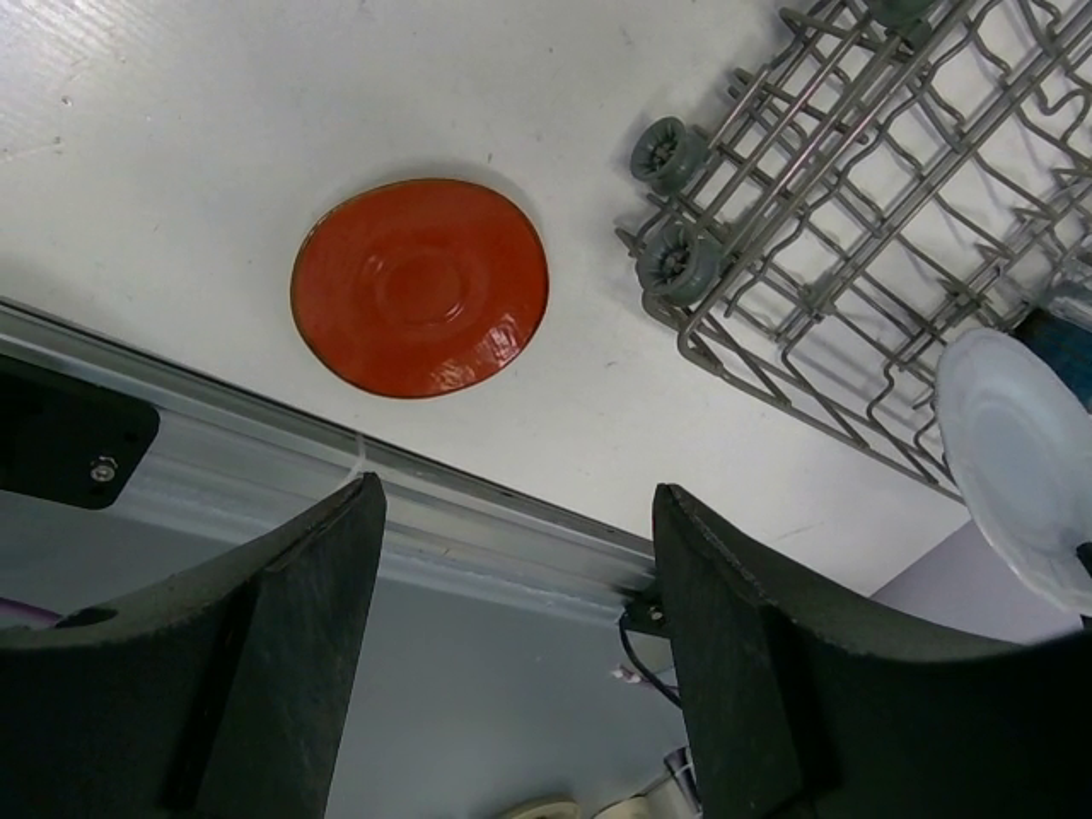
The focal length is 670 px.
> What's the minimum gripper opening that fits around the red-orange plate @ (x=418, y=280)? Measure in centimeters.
11.9 centimeters
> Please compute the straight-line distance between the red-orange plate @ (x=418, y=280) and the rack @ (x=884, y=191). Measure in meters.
0.271 meters
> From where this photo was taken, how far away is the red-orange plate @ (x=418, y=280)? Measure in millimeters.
318 millimeters
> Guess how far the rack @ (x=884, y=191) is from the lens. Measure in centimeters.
38.2 centimeters
